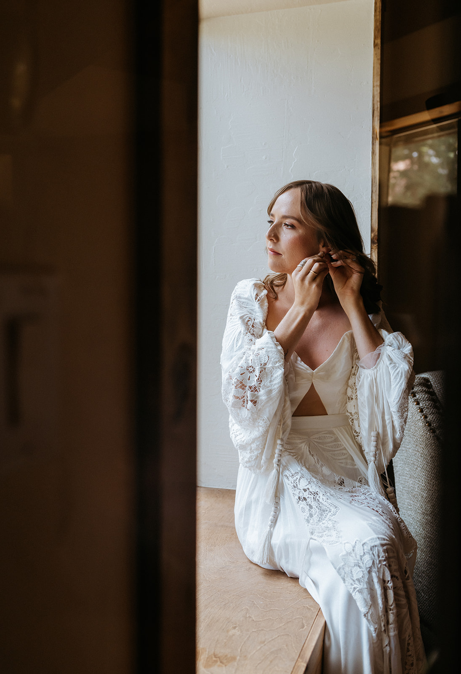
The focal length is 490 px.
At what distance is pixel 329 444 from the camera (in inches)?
50.1

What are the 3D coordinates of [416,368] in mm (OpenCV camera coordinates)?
(544, 93, 1441)

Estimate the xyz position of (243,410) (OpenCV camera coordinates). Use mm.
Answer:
(30, 174, 1177)

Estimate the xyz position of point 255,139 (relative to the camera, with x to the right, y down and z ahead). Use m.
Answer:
(0.09, -0.72, 1.81)

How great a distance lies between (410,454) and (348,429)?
1.00 feet

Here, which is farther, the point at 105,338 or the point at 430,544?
the point at 430,544

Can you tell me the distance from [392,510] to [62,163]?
1.12 meters

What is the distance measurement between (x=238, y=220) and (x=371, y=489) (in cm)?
107

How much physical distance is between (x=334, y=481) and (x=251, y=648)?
0.41 m

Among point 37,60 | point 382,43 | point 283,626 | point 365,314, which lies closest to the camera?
point 37,60

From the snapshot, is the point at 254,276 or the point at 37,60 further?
the point at 254,276

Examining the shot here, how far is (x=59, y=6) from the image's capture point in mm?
218

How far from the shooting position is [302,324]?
1.20m

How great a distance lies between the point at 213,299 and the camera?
1878mm

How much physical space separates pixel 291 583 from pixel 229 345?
0.60 metres

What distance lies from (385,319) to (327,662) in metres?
0.84

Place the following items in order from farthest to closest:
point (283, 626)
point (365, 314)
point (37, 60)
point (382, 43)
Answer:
point (382, 43), point (365, 314), point (283, 626), point (37, 60)

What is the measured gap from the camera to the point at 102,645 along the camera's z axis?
243mm

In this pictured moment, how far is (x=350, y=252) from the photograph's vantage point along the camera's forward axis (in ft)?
4.31

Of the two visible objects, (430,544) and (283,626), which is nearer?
(283,626)

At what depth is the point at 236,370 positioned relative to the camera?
1187 millimetres

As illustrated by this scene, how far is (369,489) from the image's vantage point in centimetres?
120

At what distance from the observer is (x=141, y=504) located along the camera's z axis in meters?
0.25
